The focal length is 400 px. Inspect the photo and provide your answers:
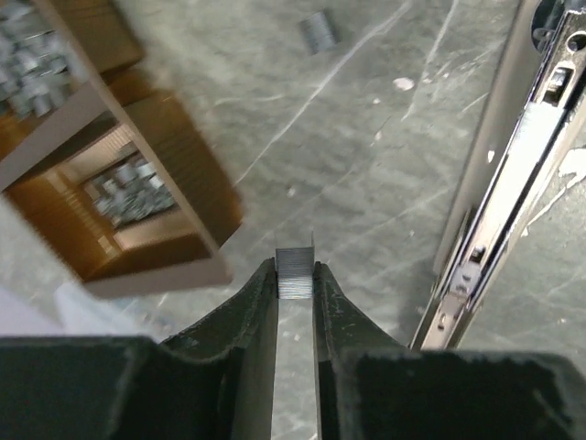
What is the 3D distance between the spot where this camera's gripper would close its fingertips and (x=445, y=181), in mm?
92

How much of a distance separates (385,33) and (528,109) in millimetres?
68

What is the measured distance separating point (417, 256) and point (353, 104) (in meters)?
0.093

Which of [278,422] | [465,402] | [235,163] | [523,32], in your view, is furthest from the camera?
[278,422]

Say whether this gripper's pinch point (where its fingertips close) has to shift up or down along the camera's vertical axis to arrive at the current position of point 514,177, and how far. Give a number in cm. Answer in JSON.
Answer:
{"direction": "up", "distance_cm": 3.5}

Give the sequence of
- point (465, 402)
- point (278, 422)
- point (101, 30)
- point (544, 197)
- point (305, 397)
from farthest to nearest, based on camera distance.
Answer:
point (278, 422) → point (305, 397) → point (101, 30) → point (544, 197) → point (465, 402)

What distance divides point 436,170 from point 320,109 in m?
0.065

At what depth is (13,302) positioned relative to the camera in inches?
24.90

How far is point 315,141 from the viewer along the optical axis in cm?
21.3

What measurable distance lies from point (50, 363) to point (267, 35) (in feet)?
0.616

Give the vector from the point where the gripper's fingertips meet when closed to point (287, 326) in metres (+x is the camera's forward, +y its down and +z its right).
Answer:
(0.179, 0.070, -0.006)

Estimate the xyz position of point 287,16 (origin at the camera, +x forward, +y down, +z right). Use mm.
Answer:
(182, -93, -2)

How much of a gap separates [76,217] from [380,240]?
0.886 feet

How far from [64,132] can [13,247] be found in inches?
14.57

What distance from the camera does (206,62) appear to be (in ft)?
0.713

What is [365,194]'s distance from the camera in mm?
217

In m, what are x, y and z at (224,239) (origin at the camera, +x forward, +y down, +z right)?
(0.236, 0.012, -0.040)

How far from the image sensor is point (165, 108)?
0.227 metres

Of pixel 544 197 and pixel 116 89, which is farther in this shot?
pixel 116 89

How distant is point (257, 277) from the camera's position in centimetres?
12.4

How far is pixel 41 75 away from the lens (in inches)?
10.70

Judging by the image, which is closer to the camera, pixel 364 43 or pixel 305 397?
pixel 364 43

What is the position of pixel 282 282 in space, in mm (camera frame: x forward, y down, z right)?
(138, 22, -3)

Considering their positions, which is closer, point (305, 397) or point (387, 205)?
point (387, 205)

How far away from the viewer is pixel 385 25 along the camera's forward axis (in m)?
0.164

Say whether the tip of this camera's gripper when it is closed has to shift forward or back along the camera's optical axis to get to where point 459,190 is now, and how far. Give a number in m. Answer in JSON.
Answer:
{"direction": "forward", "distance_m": 0.040}

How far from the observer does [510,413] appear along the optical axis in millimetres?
29
